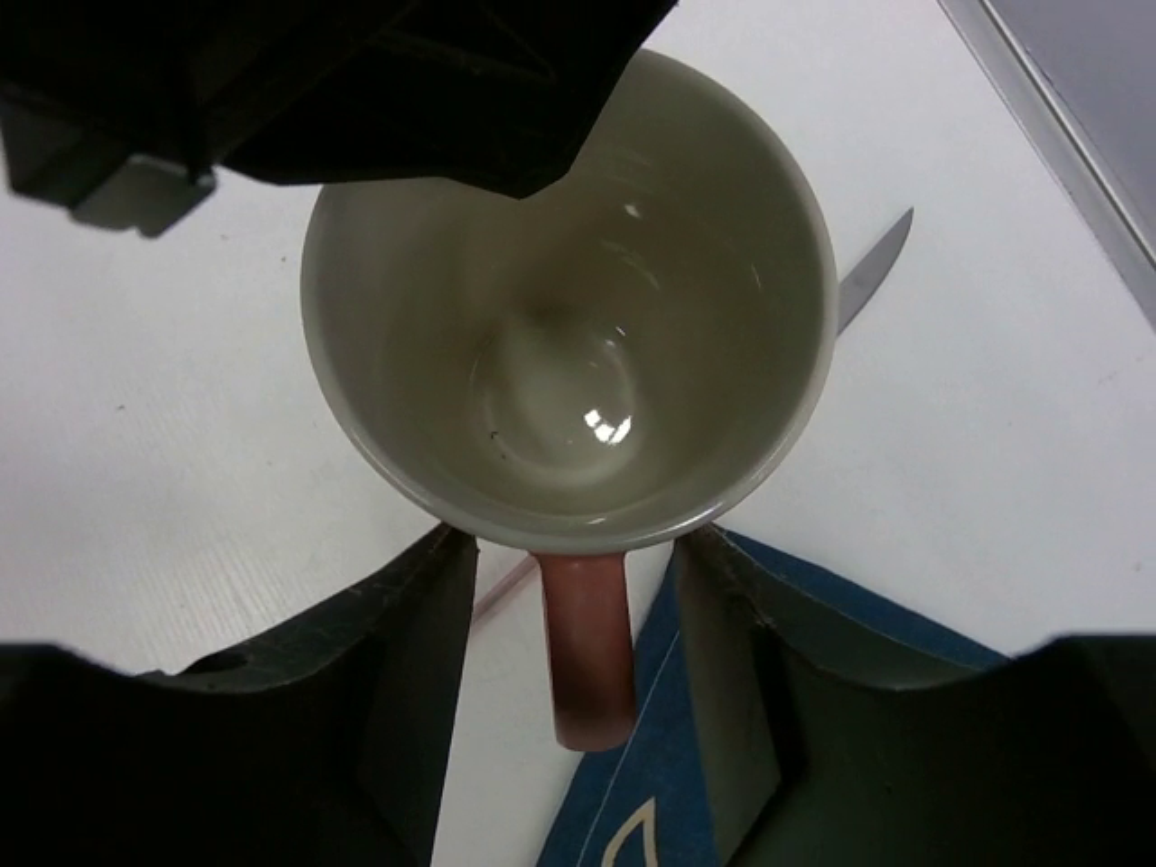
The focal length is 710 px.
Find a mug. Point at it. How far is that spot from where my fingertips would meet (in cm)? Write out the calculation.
Where the fingertips would meet: pixel (571, 530), depth ≈ 14.9 cm
Mug: pixel (562, 307), depth ≈ 15.5 cm
Ahead = object depth − fingertip depth = 15.5 − 14.9 = 0.6 cm
Right of the fingertips ≈ -0.2 cm
Down from the fingertips ≈ -4.7 cm
Straight-line distance = √(ahead² + right² + down²) = √(0.6² + (-0.2)² + (-4.7)²) = 4.7 cm
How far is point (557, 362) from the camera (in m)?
0.158
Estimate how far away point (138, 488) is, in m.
0.313
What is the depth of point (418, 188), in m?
0.124
